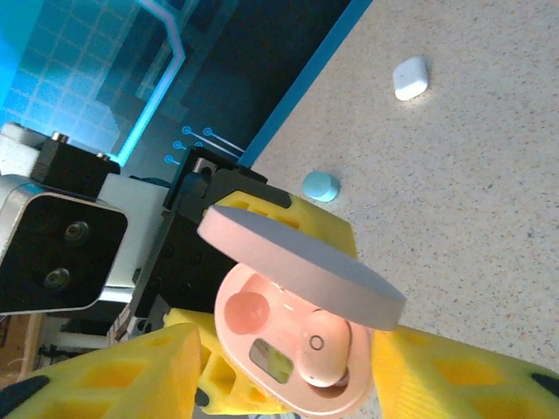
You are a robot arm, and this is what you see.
Should someone behind the camera, looking the same way, grab the white case located at column 410, row 78 with their left or right hand to avoid reaching across their body? Answer in JSON. Answer: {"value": "right"}
Is the white case located at column 410, row 78 closest to the left or right edge of the photo? Answer in JSON. Answer: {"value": "right"}
